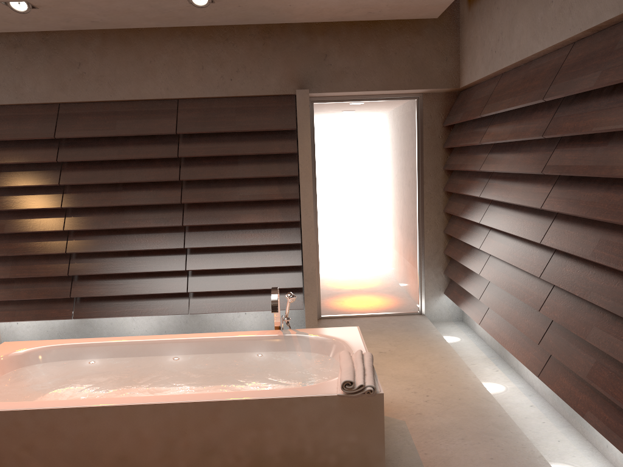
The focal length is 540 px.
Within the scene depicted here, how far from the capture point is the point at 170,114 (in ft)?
14.6

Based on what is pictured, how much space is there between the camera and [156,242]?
4.52 metres

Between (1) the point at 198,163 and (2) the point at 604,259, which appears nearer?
(2) the point at 604,259

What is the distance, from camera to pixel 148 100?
14.8 feet

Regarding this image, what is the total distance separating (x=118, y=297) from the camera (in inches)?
182

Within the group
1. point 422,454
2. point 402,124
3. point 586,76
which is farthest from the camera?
point 402,124

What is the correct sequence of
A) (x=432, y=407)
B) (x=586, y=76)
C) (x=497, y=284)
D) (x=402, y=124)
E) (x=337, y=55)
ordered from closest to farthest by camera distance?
1. (x=586, y=76)
2. (x=432, y=407)
3. (x=497, y=284)
4. (x=337, y=55)
5. (x=402, y=124)

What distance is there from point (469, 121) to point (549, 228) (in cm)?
168

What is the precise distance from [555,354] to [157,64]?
3.59 m

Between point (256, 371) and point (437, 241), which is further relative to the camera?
point (437, 241)

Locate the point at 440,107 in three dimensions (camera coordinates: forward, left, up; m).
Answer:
(4.74, -1.14, 1.10)

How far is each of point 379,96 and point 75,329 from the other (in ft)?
11.1

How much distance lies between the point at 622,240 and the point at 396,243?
2708 mm

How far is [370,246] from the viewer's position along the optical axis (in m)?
4.91

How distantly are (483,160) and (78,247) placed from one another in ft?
10.8

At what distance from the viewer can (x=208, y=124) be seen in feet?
14.5

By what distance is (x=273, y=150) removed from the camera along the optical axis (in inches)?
174

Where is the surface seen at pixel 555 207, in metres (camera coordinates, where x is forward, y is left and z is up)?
(2.74, -1.24, 0.13)

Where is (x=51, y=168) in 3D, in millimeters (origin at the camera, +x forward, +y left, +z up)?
(4467, 2153, 536)

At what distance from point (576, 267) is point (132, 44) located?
3.66 m

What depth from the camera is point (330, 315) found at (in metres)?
4.99

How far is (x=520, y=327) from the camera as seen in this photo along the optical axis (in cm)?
324

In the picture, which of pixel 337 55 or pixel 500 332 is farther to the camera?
pixel 337 55
